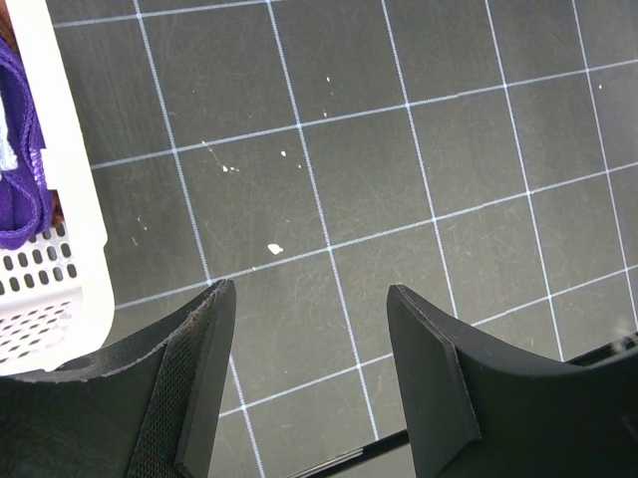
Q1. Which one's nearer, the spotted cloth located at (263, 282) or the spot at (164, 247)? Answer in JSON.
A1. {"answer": null}

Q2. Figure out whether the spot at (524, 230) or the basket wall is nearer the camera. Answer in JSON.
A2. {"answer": "basket wall"}

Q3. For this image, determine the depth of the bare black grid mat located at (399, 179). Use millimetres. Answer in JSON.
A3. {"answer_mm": 356}

